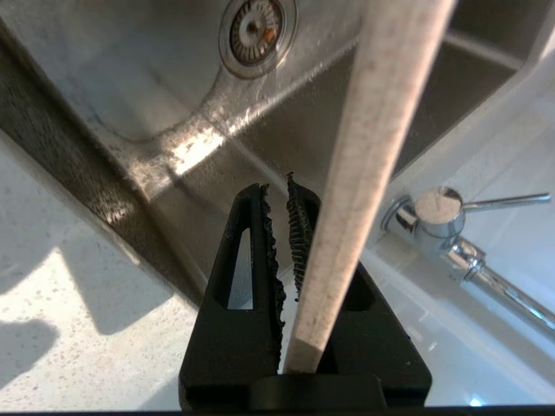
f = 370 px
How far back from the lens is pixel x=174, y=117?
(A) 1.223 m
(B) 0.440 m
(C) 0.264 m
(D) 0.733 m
(B)
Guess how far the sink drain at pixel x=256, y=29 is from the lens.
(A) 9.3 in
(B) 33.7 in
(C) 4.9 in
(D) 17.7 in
(D)
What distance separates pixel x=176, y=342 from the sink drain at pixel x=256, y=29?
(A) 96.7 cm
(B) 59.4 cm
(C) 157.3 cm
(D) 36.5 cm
(D)
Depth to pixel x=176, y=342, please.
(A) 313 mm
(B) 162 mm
(A)
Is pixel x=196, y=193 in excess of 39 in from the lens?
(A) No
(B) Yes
(A)
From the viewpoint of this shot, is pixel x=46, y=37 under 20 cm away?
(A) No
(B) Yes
(A)
